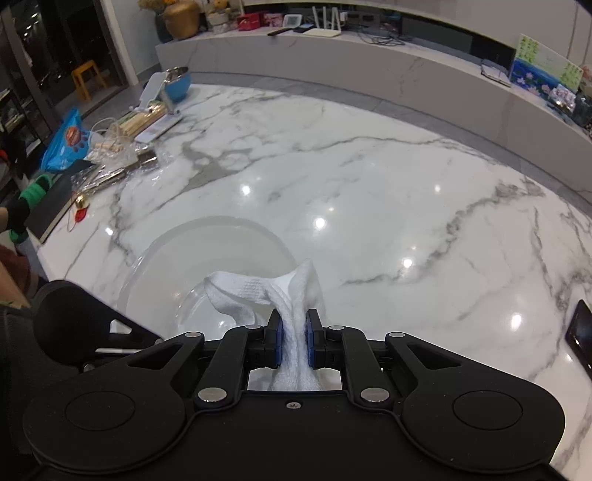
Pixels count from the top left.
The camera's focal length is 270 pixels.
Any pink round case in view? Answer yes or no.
no
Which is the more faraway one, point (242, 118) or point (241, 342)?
point (242, 118)
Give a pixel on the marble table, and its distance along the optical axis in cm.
(370, 185), 36.3 cm
